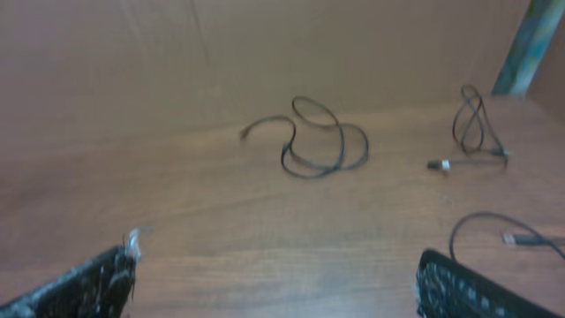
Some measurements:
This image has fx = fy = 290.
**How far back from the spot at (x=298, y=248) is the spot at (x=278, y=137) along the optical axis, in cm?**
22.8 centimetres

**Which is the more faraway one, the spot at (x=364, y=143) or the spot at (x=321, y=299)?**
the spot at (x=364, y=143)

**distance camera the spot at (x=53, y=261)
Measure in cm.**
50.1 centimetres

